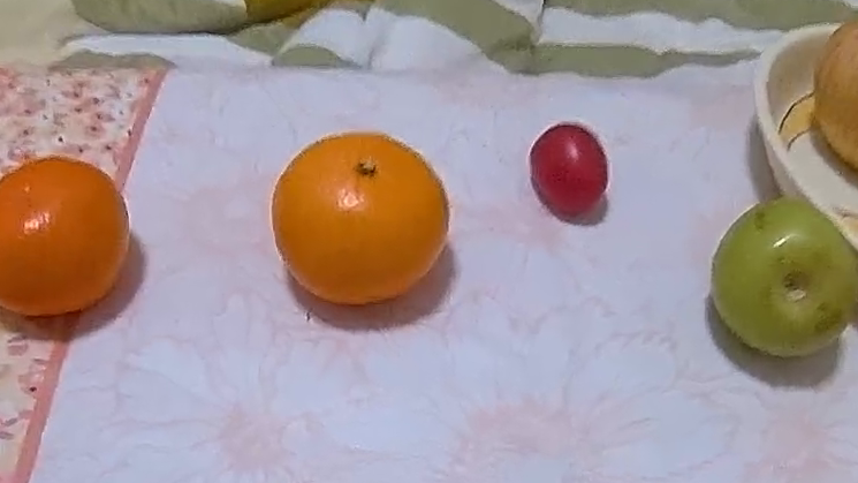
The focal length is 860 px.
How wide is the small red fruit at x=564, y=159 where the fingers would close on it?
=> I'd estimate 1.3 inches.
Along the viewing direction, how far away is the green fruit at x=782, y=273?
=> It's 9.6 inches away.
Distance of the small red fruit at x=564, y=159 from the lens?
=> It's about 11.9 inches away.
